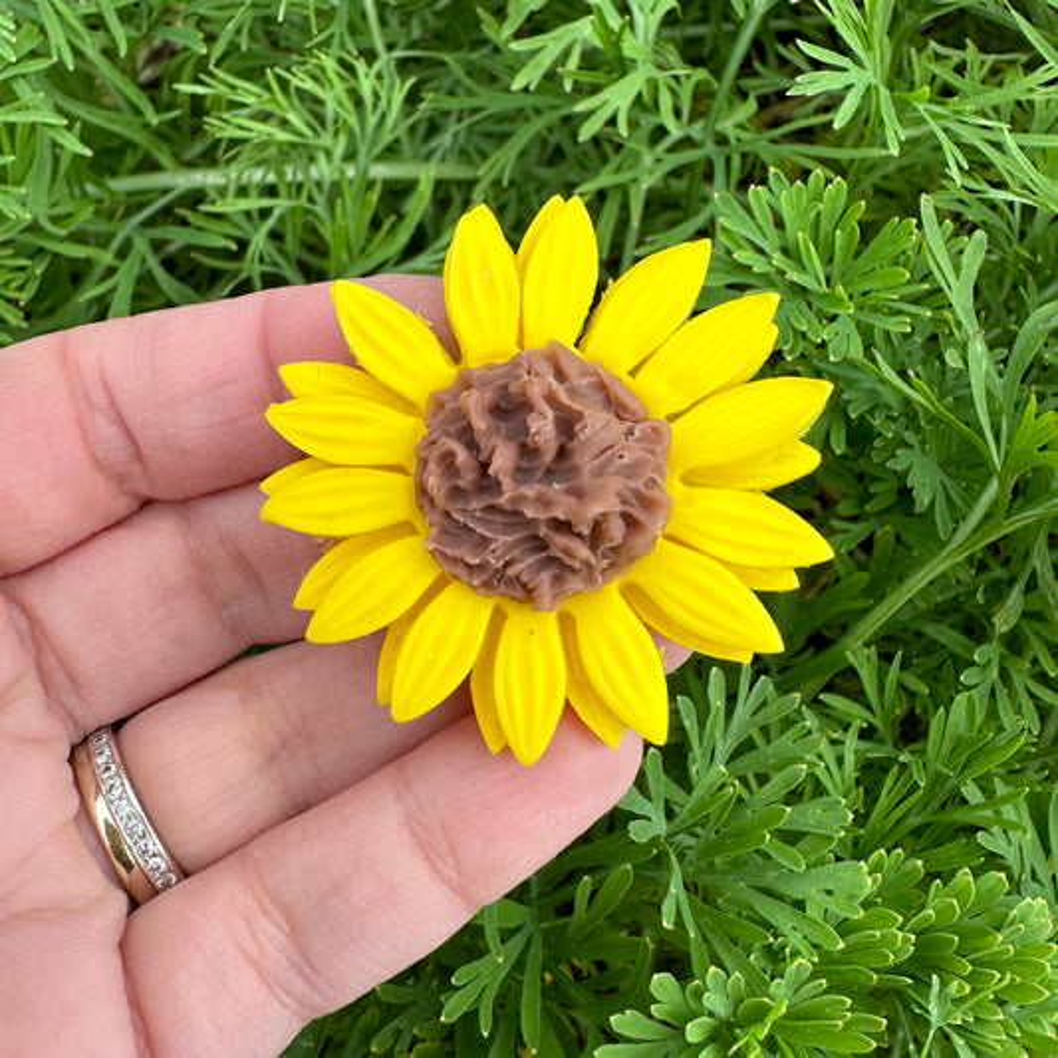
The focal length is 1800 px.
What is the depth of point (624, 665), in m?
0.198
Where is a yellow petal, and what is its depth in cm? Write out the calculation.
Location: (747, 421)
Opposite edges: (669, 451), (832, 388)
Size in the image = √((832 - 669)² + (451 - 388)²) = 175 px
Actual size ≈ 1.9 cm
Depth = focal length · actual size / size in the image = 1800 · 1.9 / 175 = 19.5 cm
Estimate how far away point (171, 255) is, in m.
0.292
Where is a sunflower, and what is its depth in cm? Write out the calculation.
Location: (548, 483)
Opposite edges: (266, 519), (818, 411)
Size in the image = √((818 - 266)² + (519 - 411)²) = 562 px
Actual size ≈ 6.3 cm
Depth = focal length · actual size / size in the image = 1800 · 6.3 / 562 = 20.2 cm
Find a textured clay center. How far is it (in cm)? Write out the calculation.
Location: (540, 477)
Opposite edges: (415, 481), (663, 473)
Size in the image = √((663 - 415)² + (481 - 473)²) = 248 px
Actual size ≈ 2.7 cm
Depth = focal length · actual size / size in the image = 1800 · 2.7 / 248 = 19.6 cm
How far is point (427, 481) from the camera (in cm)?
19.6
